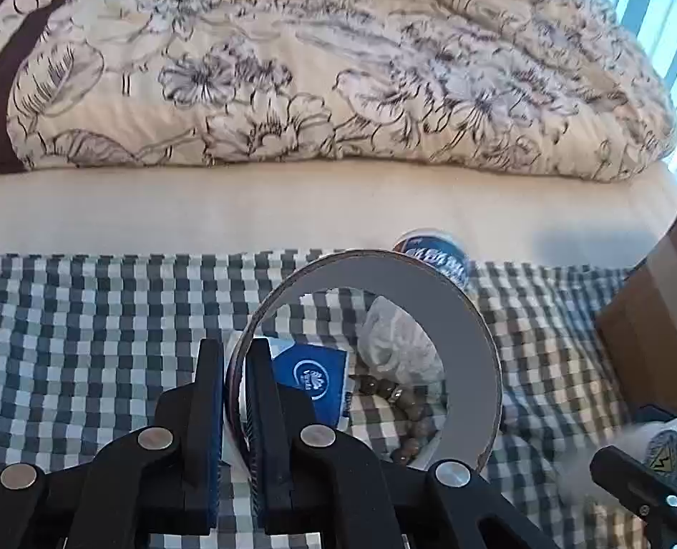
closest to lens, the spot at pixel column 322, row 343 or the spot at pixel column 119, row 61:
the spot at pixel column 322, row 343
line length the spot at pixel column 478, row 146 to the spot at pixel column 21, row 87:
16.8 inches
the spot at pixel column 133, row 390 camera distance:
8.9 inches
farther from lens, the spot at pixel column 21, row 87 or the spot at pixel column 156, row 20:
the spot at pixel column 156, row 20
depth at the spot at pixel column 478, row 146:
15.7 inches
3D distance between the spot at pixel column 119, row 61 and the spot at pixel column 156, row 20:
3.6 inches
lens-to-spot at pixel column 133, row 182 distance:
13.1 inches
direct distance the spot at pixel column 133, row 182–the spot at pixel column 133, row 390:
7.4 inches
